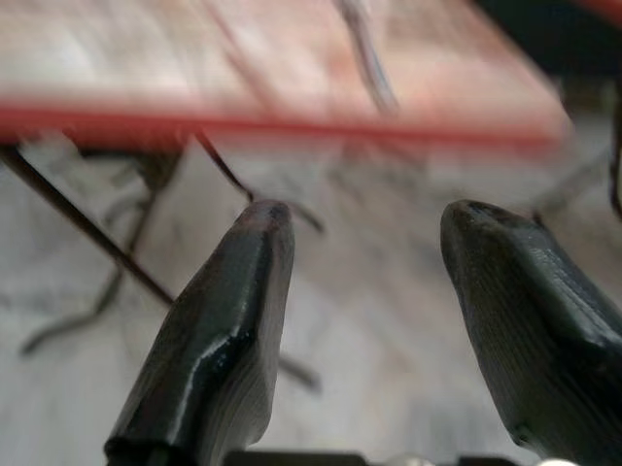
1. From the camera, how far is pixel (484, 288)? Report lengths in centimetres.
The depth of pixel (484, 288) is 7.4 cm.
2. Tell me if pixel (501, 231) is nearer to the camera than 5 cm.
No
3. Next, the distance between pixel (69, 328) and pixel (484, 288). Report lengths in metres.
Measured in 3D, the distance from pixel (69, 328) to pixel (484, 288) is 0.971 m.
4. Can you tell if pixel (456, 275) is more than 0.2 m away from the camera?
No
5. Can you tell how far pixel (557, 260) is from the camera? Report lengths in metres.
Looking through the camera, pixel (557, 260) is about 0.065 m away.
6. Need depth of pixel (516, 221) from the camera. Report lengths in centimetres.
Pixel (516, 221) is at a depth of 7.7 cm.
